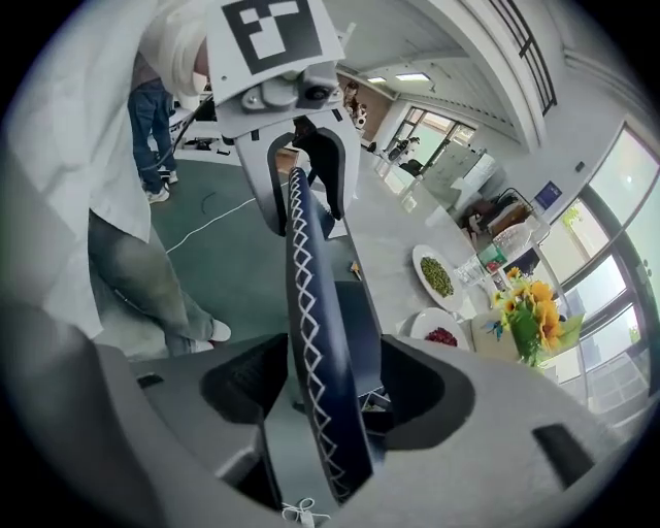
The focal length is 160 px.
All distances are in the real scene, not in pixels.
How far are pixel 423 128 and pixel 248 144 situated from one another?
19.197 feet

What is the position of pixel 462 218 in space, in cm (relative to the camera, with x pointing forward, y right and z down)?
(239.6, 249.0, -78.4)

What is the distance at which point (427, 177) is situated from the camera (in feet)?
9.916

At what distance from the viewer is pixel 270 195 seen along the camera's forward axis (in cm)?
12.2

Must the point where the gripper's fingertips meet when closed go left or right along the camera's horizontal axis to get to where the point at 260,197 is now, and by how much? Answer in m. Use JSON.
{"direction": "left", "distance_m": 0.053}

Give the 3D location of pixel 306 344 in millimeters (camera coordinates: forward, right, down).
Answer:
(59, -10, 35)

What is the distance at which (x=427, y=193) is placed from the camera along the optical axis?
0.761 meters

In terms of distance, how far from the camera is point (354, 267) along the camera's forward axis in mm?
1202

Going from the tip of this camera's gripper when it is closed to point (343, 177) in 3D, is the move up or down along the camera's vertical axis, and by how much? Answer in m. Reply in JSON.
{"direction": "up", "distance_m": 0.131}

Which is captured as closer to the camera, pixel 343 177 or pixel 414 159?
pixel 343 177

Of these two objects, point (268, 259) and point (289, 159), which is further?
point (289, 159)

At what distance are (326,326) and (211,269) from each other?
3.452ft

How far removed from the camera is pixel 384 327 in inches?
6.90

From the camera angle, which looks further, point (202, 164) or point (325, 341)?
point (202, 164)

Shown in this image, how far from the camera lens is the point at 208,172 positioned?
1.250 m

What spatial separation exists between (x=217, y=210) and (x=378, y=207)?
4.169 ft

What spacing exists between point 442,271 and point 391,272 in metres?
0.144

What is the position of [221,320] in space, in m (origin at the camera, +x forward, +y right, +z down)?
(0.704, -0.592, 0.328)

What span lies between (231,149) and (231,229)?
1.145m

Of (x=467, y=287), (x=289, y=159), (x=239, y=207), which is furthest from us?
(x=289, y=159)

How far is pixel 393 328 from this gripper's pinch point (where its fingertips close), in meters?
0.117

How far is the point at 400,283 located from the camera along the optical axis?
0.232 meters

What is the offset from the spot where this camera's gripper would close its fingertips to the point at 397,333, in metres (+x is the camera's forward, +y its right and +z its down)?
(0.070, 0.090, 0.040)

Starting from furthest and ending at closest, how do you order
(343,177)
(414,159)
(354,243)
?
(414,159), (354,243), (343,177)

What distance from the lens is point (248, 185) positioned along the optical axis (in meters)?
1.351

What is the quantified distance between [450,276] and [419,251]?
9.6 centimetres

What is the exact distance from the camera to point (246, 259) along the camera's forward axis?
0.948 metres
